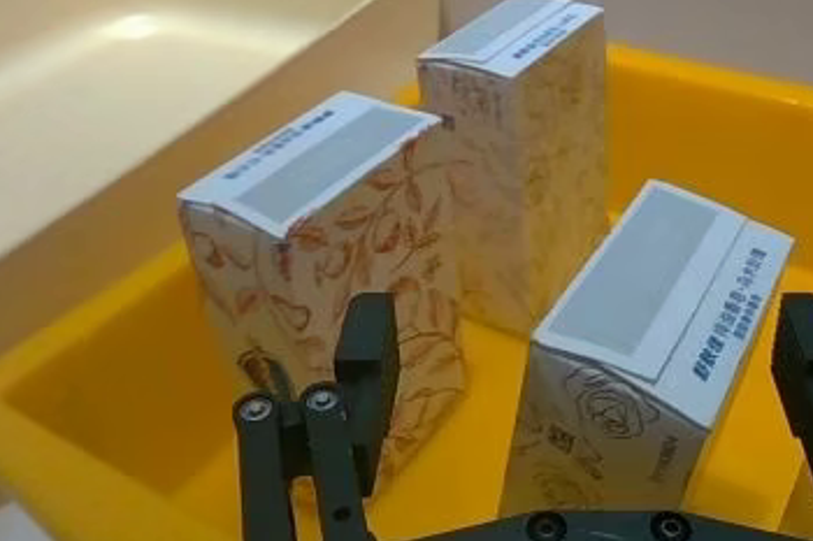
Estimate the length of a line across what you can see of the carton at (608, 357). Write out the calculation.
True span ≈ 3.5 cm
Opposite edges: (539, 327), (724, 408)
Apparent span = √((724 − 539)² + (408 − 327)²) = 202 px
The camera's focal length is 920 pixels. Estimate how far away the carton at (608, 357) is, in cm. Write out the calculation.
Distance from the camera = focal length × true span / apparent span = 920 × 3.5 / 202 = 15.9 cm
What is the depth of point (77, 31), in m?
0.525
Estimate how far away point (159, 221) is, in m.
0.278
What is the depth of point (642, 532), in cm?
11.8
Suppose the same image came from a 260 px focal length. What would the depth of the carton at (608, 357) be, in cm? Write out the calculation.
Distance from the camera = focal length × true span / apparent span = 260 × 3.5 / 202 = 4.5 cm
